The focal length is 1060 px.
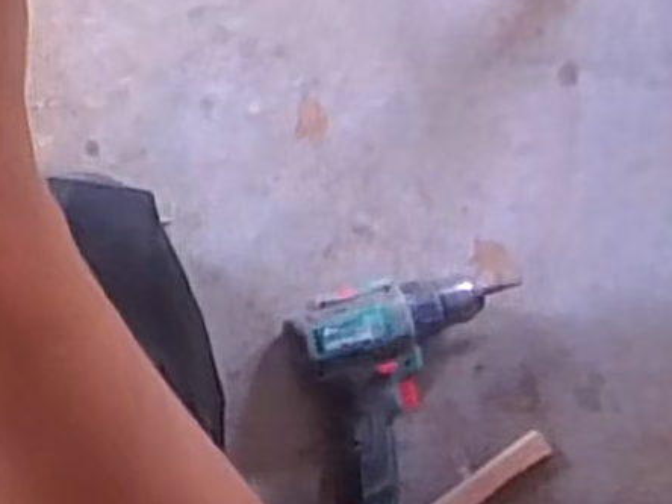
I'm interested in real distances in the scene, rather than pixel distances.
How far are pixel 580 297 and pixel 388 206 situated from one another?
0.186m

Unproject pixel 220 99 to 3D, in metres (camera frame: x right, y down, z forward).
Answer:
(-0.094, -0.121, 0.846)

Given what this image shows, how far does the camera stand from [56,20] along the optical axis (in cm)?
80.7

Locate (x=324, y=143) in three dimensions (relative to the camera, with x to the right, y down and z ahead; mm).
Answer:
(-13, -88, 882)

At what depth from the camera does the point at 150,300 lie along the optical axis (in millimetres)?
632

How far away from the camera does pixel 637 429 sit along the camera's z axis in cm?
95.9

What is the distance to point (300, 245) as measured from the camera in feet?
2.847

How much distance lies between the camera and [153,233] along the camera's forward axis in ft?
2.254

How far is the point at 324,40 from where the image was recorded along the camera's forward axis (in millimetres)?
880

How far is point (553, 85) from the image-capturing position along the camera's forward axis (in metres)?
0.953

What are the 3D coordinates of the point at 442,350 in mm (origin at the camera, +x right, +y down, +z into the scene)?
(83, 82, 903)

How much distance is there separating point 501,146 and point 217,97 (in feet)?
0.801

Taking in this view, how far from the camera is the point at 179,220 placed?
32.91 inches

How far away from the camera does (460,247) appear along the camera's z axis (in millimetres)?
927

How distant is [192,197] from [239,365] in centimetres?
13.9

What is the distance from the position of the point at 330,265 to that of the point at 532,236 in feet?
0.579

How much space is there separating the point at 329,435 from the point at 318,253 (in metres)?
0.146
